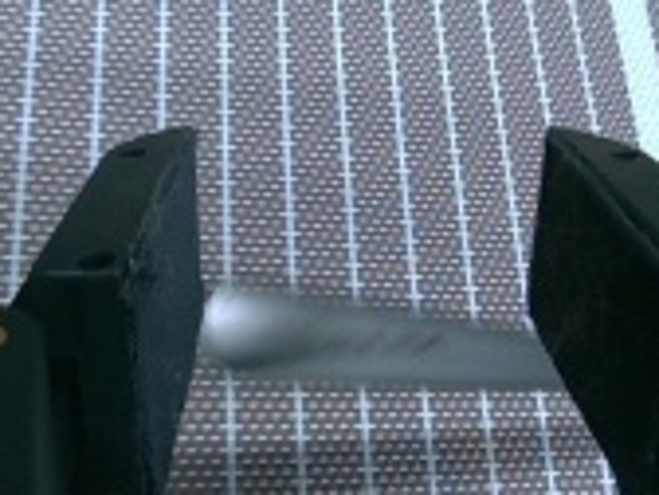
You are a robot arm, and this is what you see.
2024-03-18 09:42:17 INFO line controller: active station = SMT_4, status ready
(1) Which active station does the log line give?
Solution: SMT_4
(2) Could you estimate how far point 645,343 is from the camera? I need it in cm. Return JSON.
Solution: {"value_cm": 8.6}
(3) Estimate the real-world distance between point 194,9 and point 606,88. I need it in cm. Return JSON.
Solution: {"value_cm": 10.3}
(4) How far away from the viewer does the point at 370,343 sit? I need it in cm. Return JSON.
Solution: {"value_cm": 16.7}
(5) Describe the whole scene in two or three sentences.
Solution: Two dark gripper jaws stand open on the left and right of the view. Between them, a smooth grey, rod-like object with a rounded, shiny left end lies across a woven surface. The surface is speckled brown and white with pale lines running along it, and a wider pale strip shows at the upper right.
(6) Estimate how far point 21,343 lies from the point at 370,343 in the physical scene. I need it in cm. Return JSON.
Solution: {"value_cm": 10.0}
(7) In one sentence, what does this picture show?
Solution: It shows a close-up of a gripper's two open jaws around a smooth, elongated object on a woven, striped surface.
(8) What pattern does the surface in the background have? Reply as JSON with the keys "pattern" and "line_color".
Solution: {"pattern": "woven texture with roughly parallel stripes", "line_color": "pale bluish white"}
